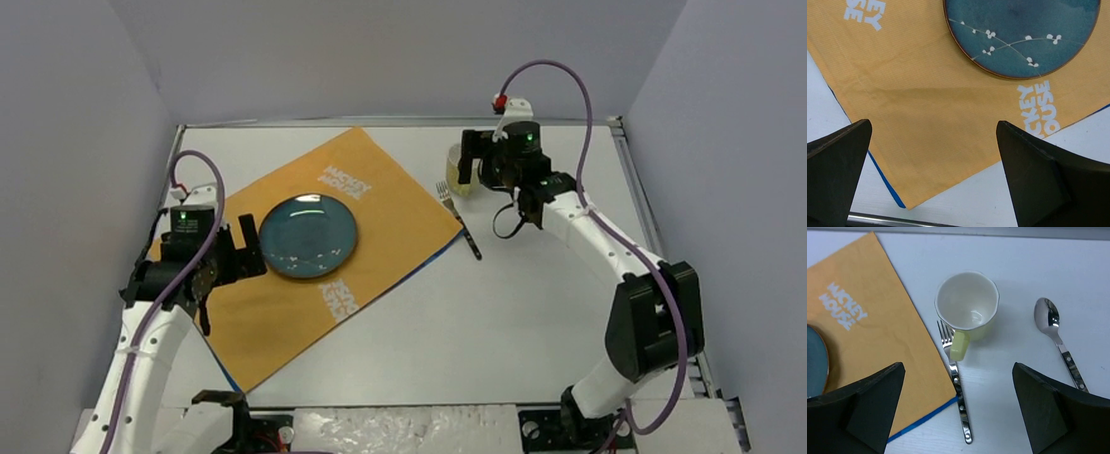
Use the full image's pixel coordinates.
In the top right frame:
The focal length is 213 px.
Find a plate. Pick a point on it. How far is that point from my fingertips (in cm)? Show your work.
Where the fingertips would meet: at (933, 124), depth ≈ 14.9 cm
Plate: at (1023, 15), depth ≈ 29.8 cm
Ahead = object depth - fingertip depth = 29.8 - 14.9 = 14.9 cm
Right of the fingertips ≈ 12.1 cm
Down from the fingertips ≈ -13.7 cm
Total distance = √(ahead² + right² + down²) = √(14.9² + 12.1² + (-13.7)²) = 23.6 cm
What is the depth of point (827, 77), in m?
0.293
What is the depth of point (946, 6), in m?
0.273
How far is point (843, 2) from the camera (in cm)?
28.4
